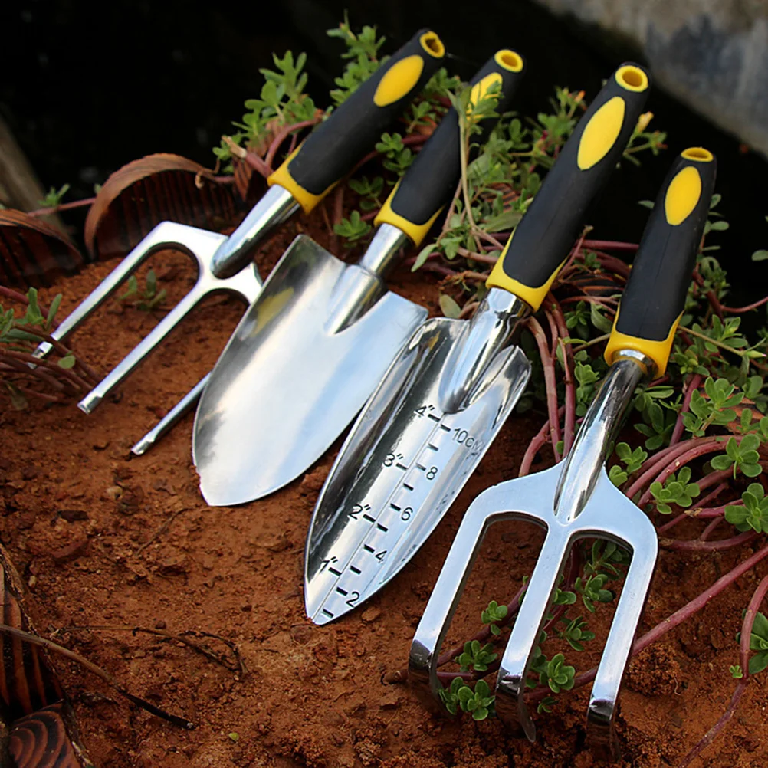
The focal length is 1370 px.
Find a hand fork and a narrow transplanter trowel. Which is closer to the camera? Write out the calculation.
Hand fork: pixel (584, 474), depth ≈ 55.4 cm
Narrow transplanter trowel: pixel (454, 382), depth ≈ 62.4 cm
Depths: 55.4 < 62.4
Closer to the camera: hand fork
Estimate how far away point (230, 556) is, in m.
0.61
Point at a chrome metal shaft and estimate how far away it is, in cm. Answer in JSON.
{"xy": [595, 438], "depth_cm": 56.5}
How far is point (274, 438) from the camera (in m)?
0.64
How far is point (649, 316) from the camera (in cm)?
60.0
